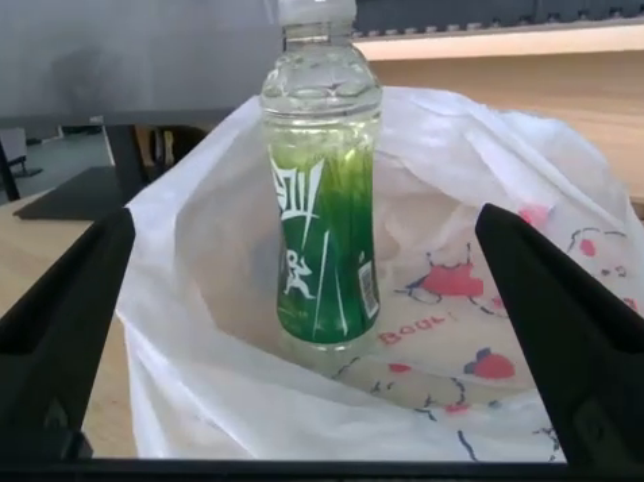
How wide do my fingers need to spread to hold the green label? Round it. ~5 cm.
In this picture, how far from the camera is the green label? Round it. ~27 cm.
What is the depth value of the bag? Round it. ~26 cm.
